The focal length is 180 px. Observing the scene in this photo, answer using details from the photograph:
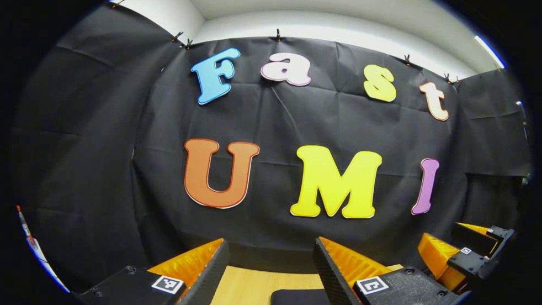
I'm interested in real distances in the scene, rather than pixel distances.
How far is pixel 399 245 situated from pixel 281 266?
537mm

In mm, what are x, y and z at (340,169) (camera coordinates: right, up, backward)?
(244, -64, -582)

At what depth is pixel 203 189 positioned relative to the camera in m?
0.623

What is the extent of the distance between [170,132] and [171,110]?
121 millimetres

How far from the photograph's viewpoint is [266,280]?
538 mm

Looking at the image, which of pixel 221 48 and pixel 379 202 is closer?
pixel 379 202

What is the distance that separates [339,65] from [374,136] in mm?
413

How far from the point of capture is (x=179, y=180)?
2.082 ft

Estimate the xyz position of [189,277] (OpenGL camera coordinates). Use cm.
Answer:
(-4.8, -7.7, -6.7)

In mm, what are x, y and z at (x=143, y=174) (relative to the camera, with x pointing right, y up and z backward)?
(-557, -91, -619)

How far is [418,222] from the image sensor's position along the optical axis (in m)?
0.521

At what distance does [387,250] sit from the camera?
0.527m

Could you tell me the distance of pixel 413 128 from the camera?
1.932 feet

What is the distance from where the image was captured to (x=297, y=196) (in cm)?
58.3

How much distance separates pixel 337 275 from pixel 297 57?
862 mm

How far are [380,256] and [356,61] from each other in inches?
40.66

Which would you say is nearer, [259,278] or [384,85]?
[259,278]

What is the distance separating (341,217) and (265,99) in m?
0.577

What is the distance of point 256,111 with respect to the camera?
2.178 feet

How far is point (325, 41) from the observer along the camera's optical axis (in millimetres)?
726

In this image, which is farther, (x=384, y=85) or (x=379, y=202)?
(x=384, y=85)
